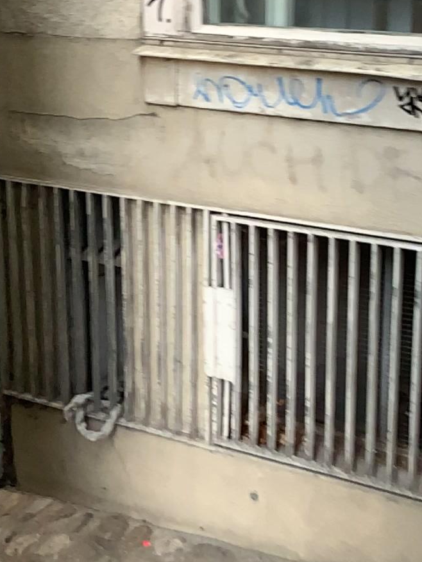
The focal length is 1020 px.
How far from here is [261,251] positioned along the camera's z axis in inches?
96.3

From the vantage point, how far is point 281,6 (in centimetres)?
229

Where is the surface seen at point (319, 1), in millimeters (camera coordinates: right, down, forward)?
(226, -586, 2106)

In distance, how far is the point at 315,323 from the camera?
2305 millimetres

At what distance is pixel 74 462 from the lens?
2855 mm

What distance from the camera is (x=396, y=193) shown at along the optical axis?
2108 millimetres

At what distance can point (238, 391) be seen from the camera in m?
2.52

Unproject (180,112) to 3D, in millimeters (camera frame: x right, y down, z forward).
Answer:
(-72, -390, 2366)

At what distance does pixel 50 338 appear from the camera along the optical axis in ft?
9.19

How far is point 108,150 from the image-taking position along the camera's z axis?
252cm

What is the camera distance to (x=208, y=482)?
260cm
